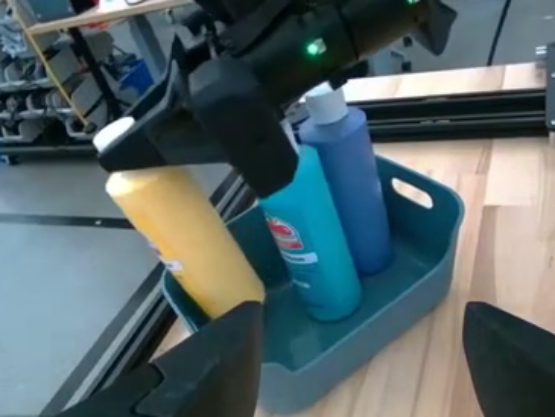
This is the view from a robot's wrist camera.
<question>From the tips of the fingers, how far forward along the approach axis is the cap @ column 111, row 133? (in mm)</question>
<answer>195 mm</answer>
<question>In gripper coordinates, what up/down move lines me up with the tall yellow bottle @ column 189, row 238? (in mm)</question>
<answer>down 52 mm</answer>
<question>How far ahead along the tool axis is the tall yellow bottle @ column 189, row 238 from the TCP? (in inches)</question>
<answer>8.1 in</answer>
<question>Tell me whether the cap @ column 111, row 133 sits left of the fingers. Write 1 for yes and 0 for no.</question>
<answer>1</answer>
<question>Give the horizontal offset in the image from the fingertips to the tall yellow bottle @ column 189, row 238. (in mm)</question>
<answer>left 98 mm</answer>
